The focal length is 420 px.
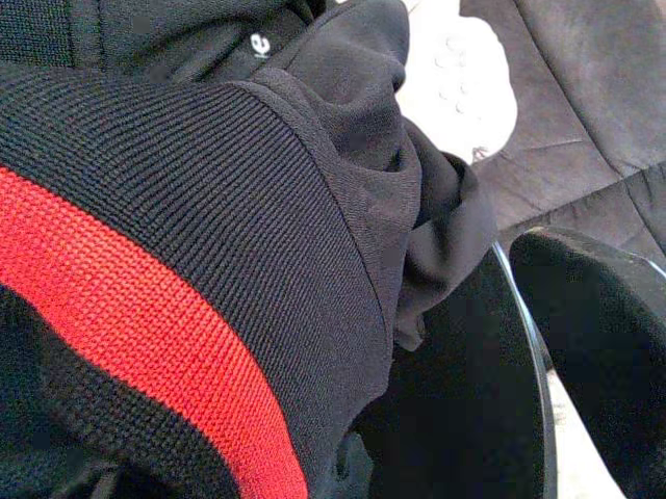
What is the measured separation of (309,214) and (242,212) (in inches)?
0.61

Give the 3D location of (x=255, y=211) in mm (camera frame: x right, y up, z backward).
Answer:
(-13, 6, -71)

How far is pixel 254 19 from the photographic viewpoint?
0.400 ft

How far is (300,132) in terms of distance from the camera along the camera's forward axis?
85mm

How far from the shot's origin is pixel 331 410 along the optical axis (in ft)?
0.265

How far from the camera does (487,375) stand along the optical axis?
0.908 ft

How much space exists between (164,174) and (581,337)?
0.078m

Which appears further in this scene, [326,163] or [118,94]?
[326,163]

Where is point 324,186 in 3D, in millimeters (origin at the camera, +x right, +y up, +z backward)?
(-2, 12, -86)

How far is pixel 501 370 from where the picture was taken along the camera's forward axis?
0.274 m

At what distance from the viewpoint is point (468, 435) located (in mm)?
265

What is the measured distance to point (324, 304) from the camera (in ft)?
0.266

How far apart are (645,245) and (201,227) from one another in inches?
37.27

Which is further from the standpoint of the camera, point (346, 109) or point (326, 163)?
point (346, 109)

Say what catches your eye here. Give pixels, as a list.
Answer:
- red band (134, 313)

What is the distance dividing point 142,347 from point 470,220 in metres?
0.200

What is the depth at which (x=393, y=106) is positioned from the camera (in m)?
0.128

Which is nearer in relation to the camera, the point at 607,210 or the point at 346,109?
the point at 346,109
